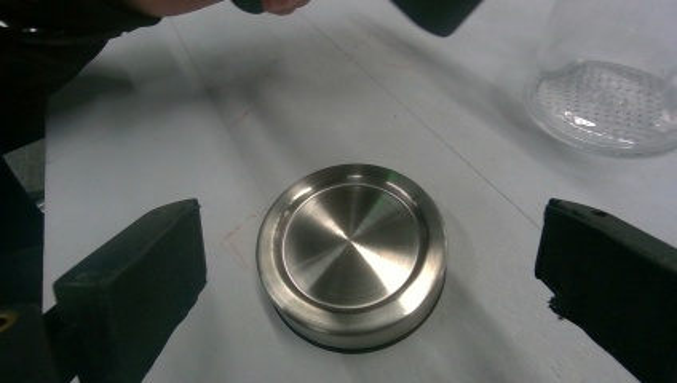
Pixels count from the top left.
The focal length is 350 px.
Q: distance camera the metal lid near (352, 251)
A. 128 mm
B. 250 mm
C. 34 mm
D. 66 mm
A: A. 128 mm
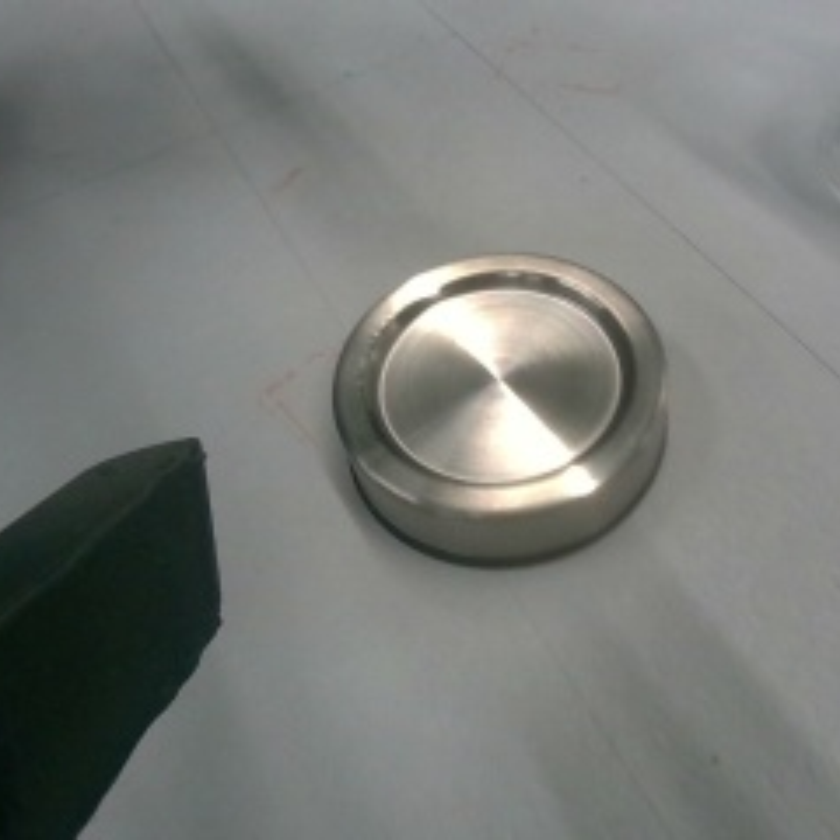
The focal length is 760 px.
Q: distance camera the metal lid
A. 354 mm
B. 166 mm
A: B. 166 mm
